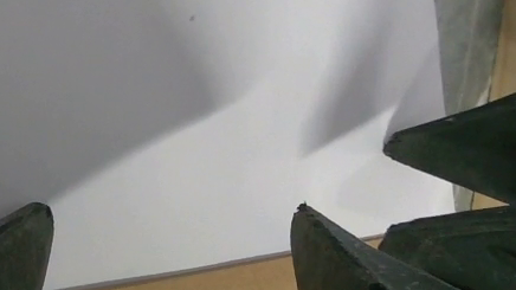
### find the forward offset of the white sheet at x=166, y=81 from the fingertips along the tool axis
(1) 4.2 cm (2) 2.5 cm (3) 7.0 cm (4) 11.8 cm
(1)

